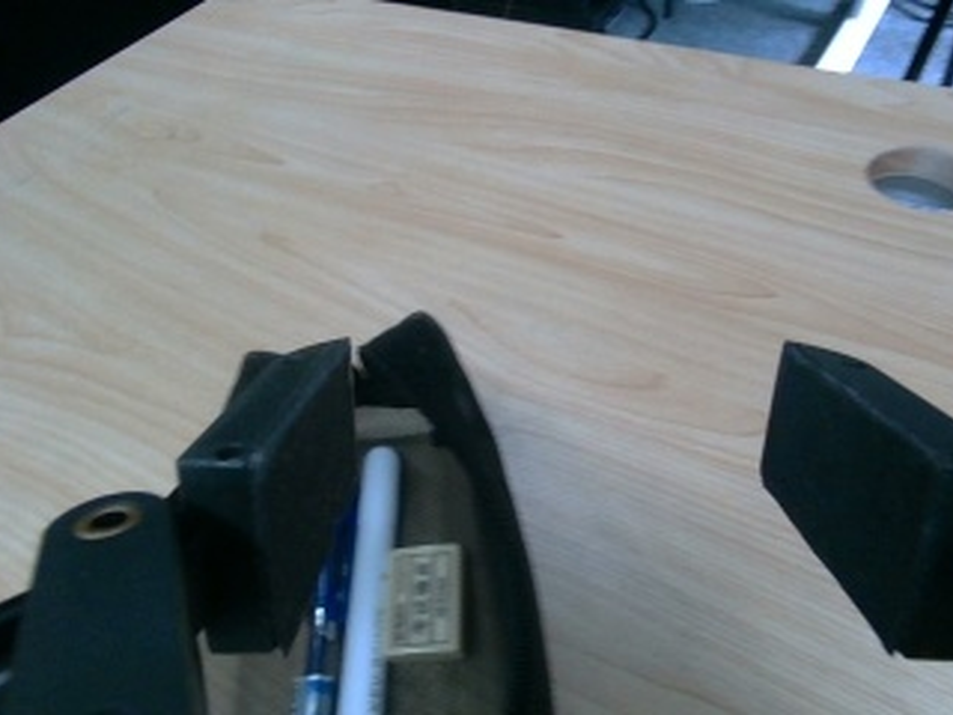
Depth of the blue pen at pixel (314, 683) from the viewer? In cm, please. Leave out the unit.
18.9
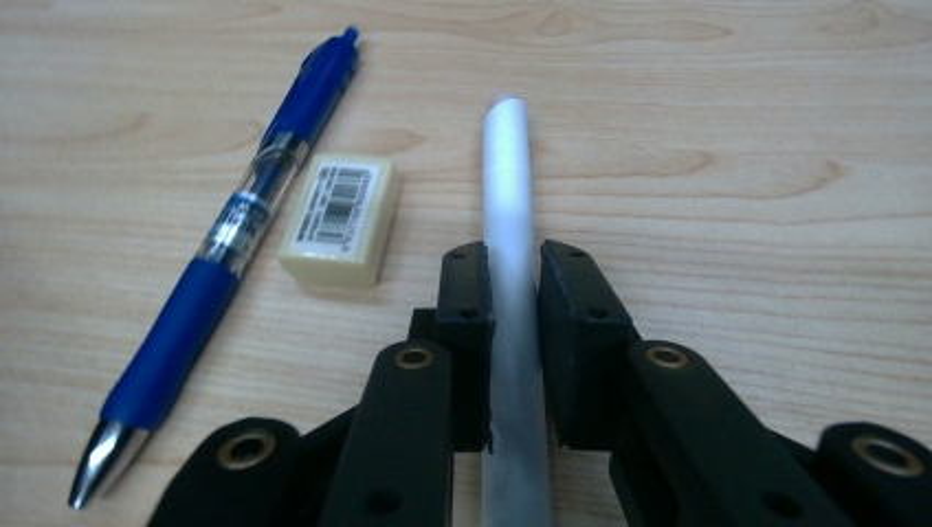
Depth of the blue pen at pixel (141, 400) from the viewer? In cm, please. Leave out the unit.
9.9
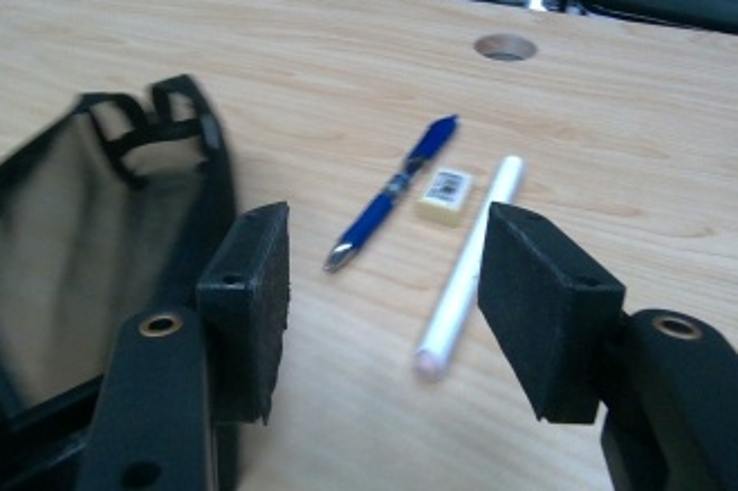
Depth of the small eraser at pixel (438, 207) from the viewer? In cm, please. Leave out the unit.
25.2
